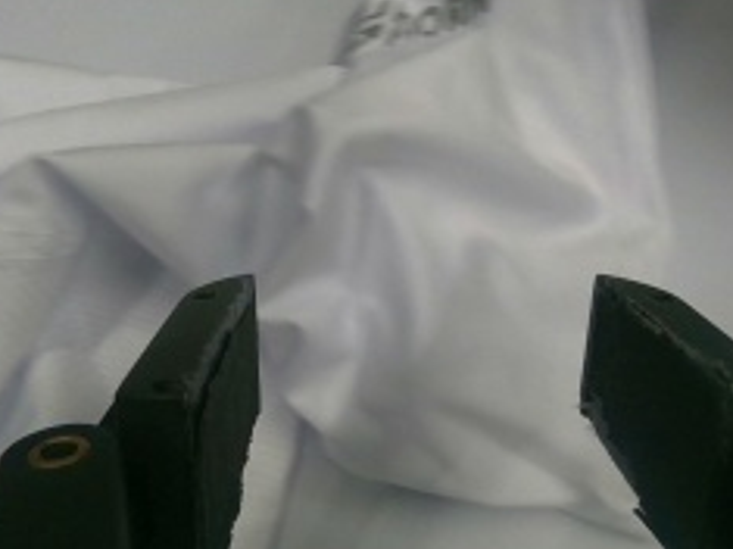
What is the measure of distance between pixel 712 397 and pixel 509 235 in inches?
3.56

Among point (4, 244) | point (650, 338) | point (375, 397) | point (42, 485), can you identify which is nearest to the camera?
point (42, 485)

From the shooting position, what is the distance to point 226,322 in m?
0.087

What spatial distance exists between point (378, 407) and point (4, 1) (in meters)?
0.175

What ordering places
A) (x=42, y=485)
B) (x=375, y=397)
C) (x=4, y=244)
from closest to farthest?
(x=42, y=485), (x=375, y=397), (x=4, y=244)

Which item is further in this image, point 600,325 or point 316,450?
point 316,450

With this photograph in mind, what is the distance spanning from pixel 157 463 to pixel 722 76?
8.99 inches

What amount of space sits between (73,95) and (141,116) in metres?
0.028

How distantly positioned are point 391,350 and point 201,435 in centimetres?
7.8

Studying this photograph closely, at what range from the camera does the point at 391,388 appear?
0.146m

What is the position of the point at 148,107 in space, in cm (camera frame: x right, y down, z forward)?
(-6.0, -4.6, 18.7)

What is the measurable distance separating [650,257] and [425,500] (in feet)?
0.296

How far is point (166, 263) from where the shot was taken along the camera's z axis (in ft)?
0.552

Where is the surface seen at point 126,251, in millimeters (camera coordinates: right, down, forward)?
(-62, -6, 173)

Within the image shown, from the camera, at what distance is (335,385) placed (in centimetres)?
14.2

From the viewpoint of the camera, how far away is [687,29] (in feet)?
0.772

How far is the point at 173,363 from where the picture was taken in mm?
76

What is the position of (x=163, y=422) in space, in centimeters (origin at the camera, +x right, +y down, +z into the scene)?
(-2.1, 1.5, 6.9)

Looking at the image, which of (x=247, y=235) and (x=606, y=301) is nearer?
(x=606, y=301)

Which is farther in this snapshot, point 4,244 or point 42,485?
point 4,244

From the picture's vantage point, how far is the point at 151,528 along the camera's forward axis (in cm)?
6.8

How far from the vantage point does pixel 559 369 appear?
160 mm

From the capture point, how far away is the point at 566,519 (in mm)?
155
